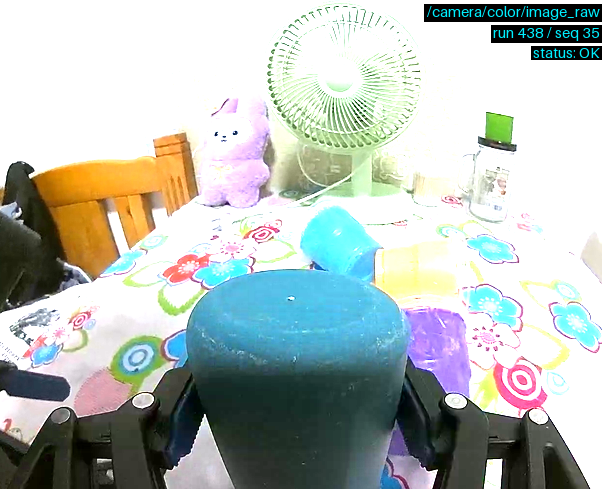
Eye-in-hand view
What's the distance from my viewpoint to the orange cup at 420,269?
roughly 9.3 inches

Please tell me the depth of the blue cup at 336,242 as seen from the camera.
roughly 11.5 inches

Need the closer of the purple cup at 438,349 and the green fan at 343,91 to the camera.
the purple cup

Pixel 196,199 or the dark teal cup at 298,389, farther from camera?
pixel 196,199

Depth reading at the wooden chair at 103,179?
roughly 24.8 inches

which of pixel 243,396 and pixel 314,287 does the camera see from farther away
pixel 314,287

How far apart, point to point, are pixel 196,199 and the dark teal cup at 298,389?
roughly 24.0 inches

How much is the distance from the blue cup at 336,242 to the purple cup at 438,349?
roughly 6.5 inches

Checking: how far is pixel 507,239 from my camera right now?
roughly 15.4 inches

